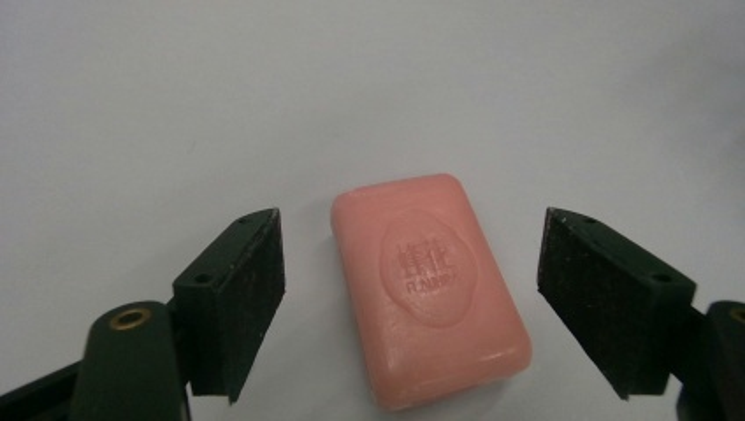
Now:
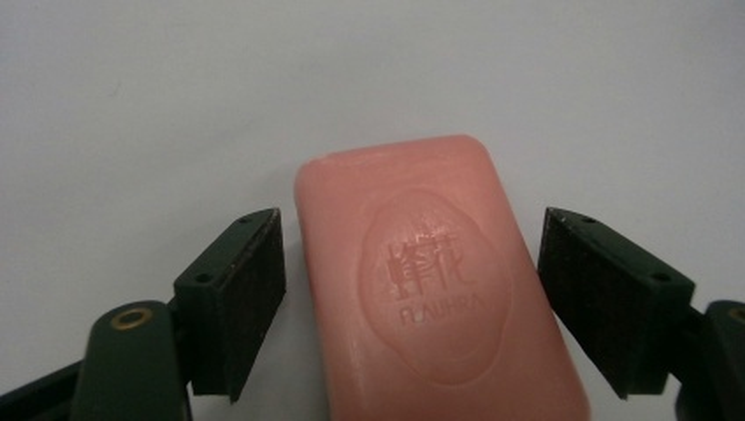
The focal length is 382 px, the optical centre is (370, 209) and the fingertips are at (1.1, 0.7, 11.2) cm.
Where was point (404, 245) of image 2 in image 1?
[407, 244]
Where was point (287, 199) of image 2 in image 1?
[322, 221]
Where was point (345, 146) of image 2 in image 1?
[361, 184]
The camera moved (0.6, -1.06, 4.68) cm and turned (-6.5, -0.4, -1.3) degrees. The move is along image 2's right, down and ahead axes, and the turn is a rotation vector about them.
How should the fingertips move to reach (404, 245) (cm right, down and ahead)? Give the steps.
Same point in image 1: (407, 244)
Lens distortion: small
Without the rotation = (407, 244) rotated by (6.5, 0.4, 1.3) degrees = (409, 201)
Disparity in y = 201 − 245 = -44 px
Pixels from centre = 201 − 209 = -8 px
Depth = (focal length × move down − pixels from centre × move ahead) / disparity = (382 × (-1.06) − (-8) × 4.68) / (-44) = (-404.92 − (-37.44)) / (-44) = -367.48 / (-44) = 8.4 cm
Right of the camera = (x − centre x) × depth / focal length = (404 − 370) × 8.4 / 382 = 0.7 cm
Down from the camera = (y − centre y) × depth / focal length = (245 − 209) × 8.4 / 382 = 0.8 cm
From the fingertips = (right, down, depth) − fingertips = (0.7, 0.8, 8.4) − (1.1, 0.7, 11.2) = (-0.4, 0.1, -2.8) cm
Between the fingers? maybe
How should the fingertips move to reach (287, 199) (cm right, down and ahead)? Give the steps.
Same point in image 1: (322, 221)
Lens distortion: small
Without the rotation = (322, 221) rotated by (6.5, 0.4, 1.3) degrees = (325, 177)
Disparity in x = 325 − 287 = 38 px
Pixels from centre = 325 − 370 = -45 px
Depth = (focal length × move right − pixels from centre × move ahead) / disparity = (382 × 0.6 − (-45) × 4.68) / 38 = (229.2 − (-210.6)) / 38 = 439.8 / 38 = 11.6 cm
Right of the camera = (x − centre x) × depth / focal length = (287 − 370) × 11.6 / 382 = -2.5 cm
Down from the camera = (y − centre y) × depth / focal length = (199 − 209) × 11.6 / 382 = -0.3 cm
From the fingertips = (right, down, depth) − fingertips = (-2.5, -0.3, 11.6) − (1.1, 0.7, 11.2) = (-3.6, -1.0, 0.4) cm
Between the fingers? maybe
